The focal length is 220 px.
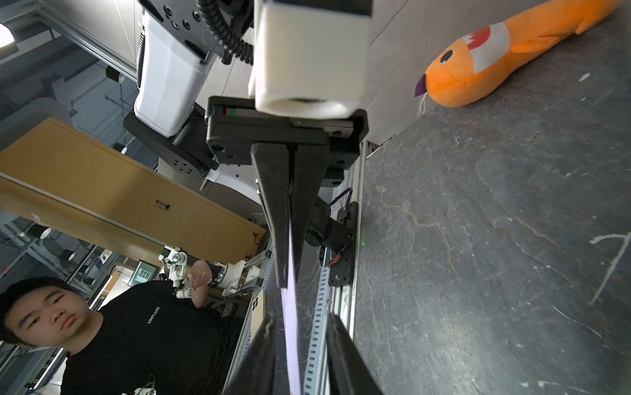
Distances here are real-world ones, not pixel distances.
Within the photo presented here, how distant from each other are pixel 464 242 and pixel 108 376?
3.873 feet

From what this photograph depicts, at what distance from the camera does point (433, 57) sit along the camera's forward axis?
1.571 feet

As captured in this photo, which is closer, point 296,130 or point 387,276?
point 296,130

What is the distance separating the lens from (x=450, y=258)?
1.041 ft

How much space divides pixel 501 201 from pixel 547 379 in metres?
0.18

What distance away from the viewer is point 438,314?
0.30m

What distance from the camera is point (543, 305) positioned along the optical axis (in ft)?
0.73

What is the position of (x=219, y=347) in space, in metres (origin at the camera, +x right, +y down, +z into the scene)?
(-0.368, 0.608, 0.963)

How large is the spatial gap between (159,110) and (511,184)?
470 millimetres

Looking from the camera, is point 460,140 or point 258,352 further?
point 460,140

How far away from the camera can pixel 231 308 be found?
1116 mm

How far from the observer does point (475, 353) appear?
0.811ft

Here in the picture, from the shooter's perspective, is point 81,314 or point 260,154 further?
point 81,314

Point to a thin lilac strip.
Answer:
(290, 307)

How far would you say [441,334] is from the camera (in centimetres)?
28.4

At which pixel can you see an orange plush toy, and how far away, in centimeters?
[478, 68], 34.1 centimeters

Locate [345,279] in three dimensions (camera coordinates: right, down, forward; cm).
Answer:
(8.8, 16.1, 46.7)

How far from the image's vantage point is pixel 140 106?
0.29 m
